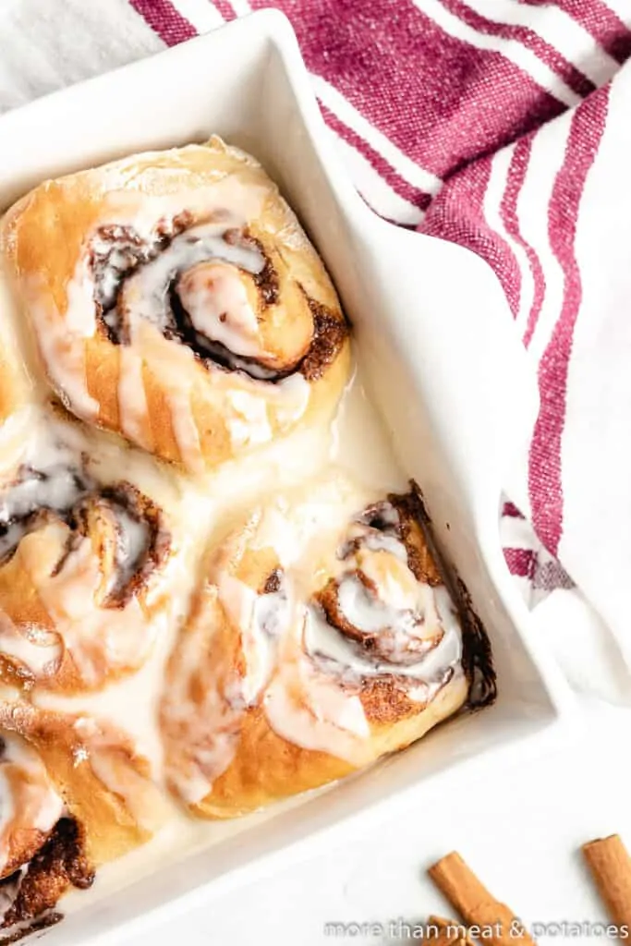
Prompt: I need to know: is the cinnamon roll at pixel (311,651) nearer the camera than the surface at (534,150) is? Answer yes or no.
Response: yes

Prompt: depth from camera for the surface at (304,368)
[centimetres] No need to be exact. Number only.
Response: 48

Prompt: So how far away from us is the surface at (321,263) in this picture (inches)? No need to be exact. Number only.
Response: 19

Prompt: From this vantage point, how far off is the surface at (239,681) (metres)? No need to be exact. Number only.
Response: 0.47

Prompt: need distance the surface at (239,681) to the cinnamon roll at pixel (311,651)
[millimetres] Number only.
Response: 19

